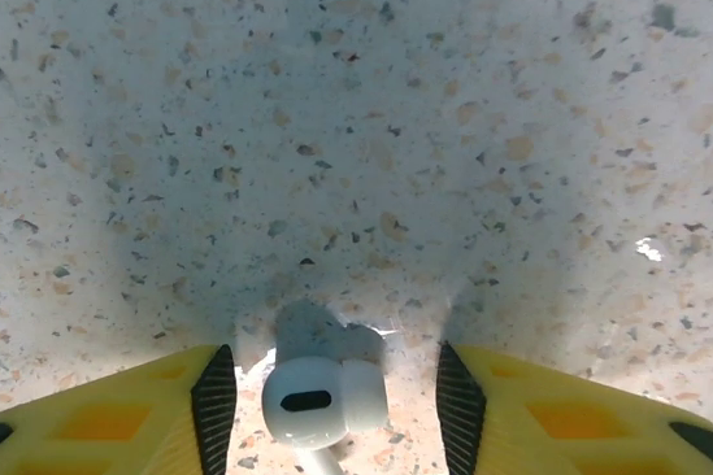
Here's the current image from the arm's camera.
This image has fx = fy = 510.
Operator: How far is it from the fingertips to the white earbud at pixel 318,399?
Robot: ~0.4 inches
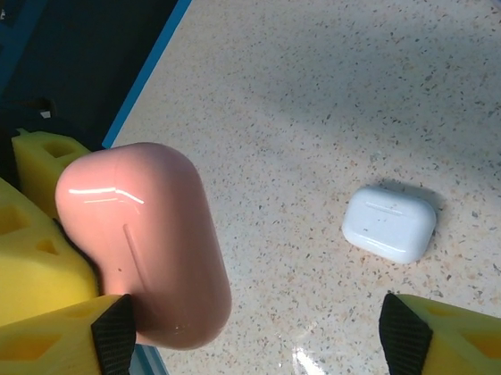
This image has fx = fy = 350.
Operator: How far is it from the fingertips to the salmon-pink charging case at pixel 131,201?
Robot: ~1.7 inches
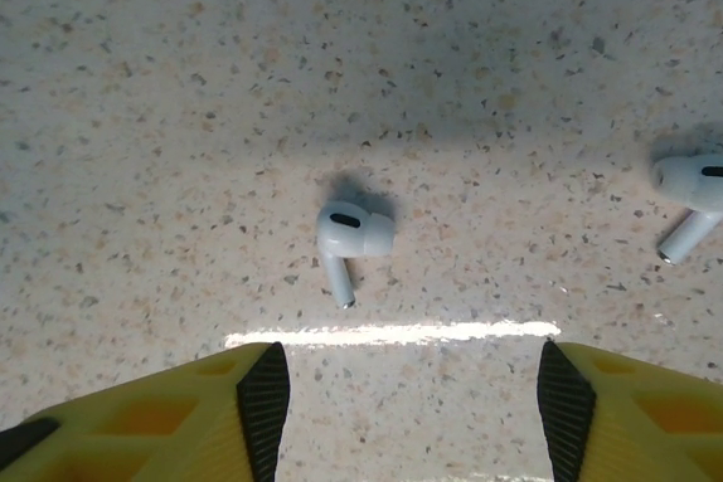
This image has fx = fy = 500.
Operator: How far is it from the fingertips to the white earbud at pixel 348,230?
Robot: ~1.9 inches
